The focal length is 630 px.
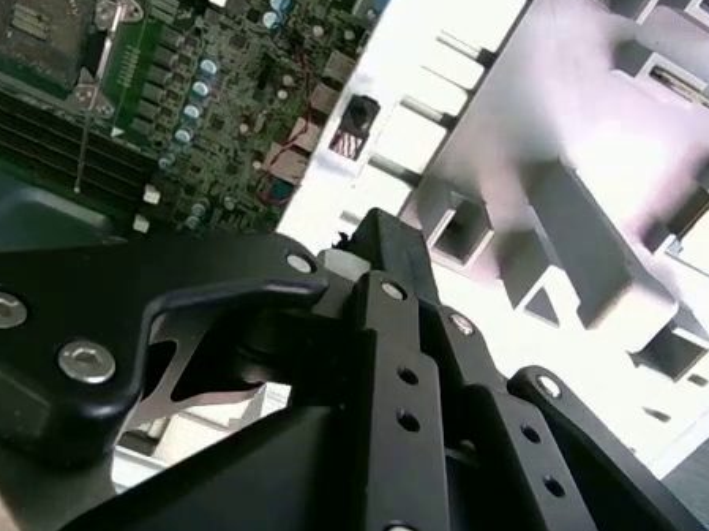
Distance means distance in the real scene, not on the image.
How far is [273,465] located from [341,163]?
0.14 metres

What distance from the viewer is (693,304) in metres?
0.42

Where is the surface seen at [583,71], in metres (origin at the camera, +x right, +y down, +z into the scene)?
(0.124, -0.104, 0.344)

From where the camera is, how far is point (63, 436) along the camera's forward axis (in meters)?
0.07

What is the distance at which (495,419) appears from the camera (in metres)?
0.09

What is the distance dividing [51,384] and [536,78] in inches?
12.99

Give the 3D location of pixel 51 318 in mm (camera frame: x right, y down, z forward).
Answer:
(-37, 7, 76)

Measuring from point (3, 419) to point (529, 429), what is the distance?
0.07 m

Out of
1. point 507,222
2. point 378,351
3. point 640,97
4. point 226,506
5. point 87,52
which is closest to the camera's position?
point 226,506

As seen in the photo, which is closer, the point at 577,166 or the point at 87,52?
the point at 87,52

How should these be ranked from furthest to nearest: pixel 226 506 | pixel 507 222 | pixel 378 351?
pixel 507 222, pixel 378 351, pixel 226 506

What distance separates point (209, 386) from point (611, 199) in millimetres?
333

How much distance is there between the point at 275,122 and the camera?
1.132 ft

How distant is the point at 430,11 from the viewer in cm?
17.6

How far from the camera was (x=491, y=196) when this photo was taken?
38.1cm

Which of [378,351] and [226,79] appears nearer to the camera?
[378,351]

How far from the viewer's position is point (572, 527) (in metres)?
0.08

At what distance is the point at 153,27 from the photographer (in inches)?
12.66

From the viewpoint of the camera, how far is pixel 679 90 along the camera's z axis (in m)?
0.33

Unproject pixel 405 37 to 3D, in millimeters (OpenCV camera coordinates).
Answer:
(14, -64, 180)

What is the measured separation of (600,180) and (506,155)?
0.195ft

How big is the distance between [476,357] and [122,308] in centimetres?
6.4

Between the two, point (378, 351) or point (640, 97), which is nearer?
point (378, 351)
